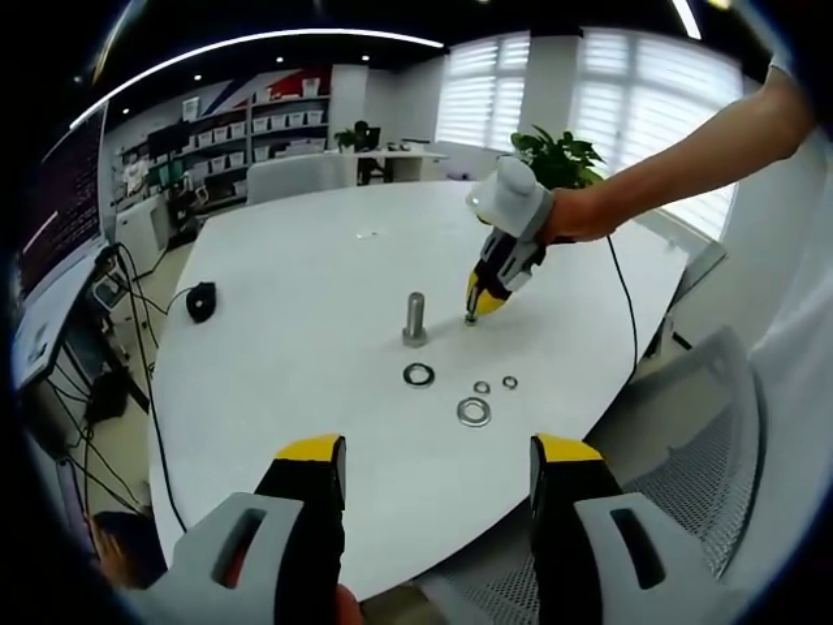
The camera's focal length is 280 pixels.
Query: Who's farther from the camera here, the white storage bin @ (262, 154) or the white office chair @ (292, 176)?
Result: white storage bin
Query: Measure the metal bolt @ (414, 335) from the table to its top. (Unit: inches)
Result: 2.7
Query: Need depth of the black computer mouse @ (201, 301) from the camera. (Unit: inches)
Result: 13.1
